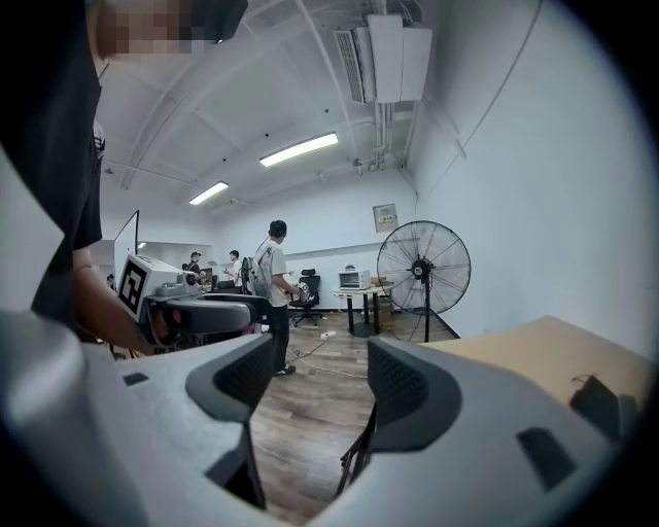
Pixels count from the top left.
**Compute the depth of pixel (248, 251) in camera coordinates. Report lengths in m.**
I'd say 4.100 metres.

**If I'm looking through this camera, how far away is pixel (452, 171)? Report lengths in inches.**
It's 52.5 inches away.

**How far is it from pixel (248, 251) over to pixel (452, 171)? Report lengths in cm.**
It comes to 455.4 centimetres.

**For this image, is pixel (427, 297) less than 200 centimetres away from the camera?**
yes

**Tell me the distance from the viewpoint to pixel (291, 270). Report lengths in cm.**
Approximately 382.0 centimetres.

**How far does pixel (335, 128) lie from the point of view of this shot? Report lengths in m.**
Approximately 2.086 metres.

